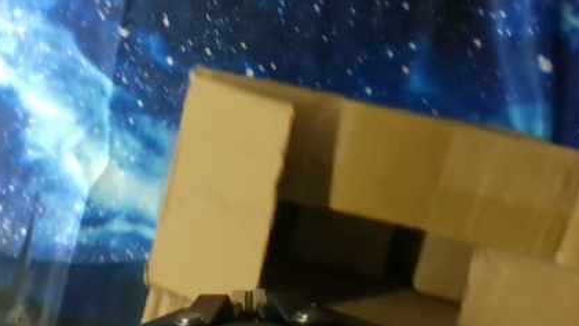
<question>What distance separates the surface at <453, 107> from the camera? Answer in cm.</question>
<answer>42.7 cm</answer>
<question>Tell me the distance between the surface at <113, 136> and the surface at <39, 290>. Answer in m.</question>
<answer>0.124 m</answer>
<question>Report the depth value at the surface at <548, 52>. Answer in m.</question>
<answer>0.407 m</answer>
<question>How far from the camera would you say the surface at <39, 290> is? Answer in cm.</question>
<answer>44.2 cm</answer>
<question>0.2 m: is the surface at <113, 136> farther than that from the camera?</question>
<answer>yep</answer>
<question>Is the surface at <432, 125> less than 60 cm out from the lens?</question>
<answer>yep</answer>
